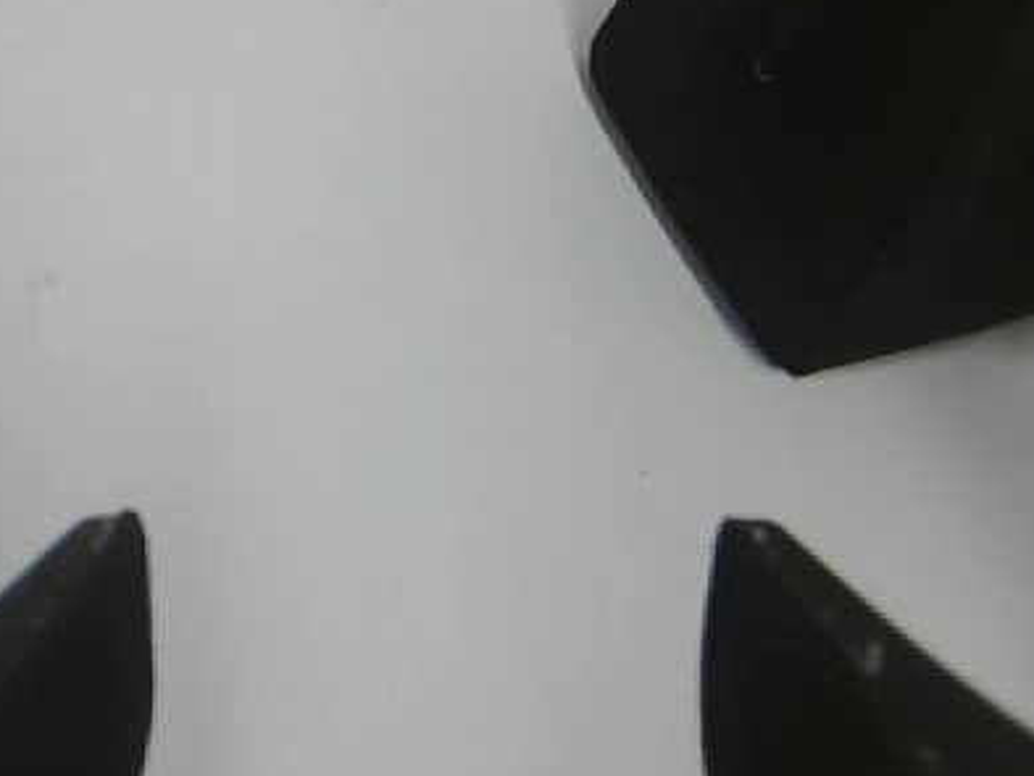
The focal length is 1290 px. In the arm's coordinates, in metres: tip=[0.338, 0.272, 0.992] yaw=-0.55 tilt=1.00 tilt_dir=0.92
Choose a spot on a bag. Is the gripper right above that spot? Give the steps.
Bag: pixel (930, 40)
Spot straight below the gripper: below the image
Error right in the image ≈ 0.138 m
Error up in the image ≈ 0.189 m
Image right, in the arm's axes = (cos(yaw), sin(yaw)) = (cos(-0.55), sin(-0.55)) = (0.853, -0.523)
Image up, in the arm's axes = (-sin(yaw), cos(yaw)) = (0.523, 0.853)
Move = error right * image right + error up * image up = 0.138 * (0.853, -0.523) + 0.189 * (0.523, 0.853) = (0.217, 0.089) m
Goal = tip + move = (0.338, 0.272) + (0.217, 0.089) = (0.555, 0.361) m
Length of the move = sqrt(0.217^2 + 0.089^2) = 0.235 m
Lined up (within 0.02 m)? 0.235 >= 0.02, so no
